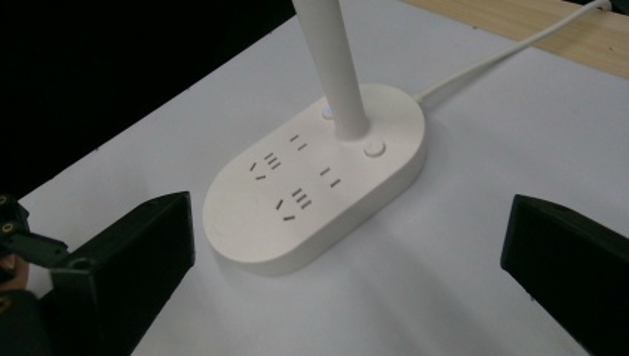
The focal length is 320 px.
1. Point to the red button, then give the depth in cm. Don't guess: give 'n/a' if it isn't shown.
n/a
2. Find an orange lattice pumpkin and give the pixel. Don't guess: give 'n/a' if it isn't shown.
n/a
3. Report the depth value at the stem. Round it. Answer in a sentence. Don't guess: give 'n/a' if it isn't shown.
From the look of it, the stem is 18 centimetres from the camera.
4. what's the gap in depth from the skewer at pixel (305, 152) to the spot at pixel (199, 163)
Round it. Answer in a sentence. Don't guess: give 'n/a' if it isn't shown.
n/a
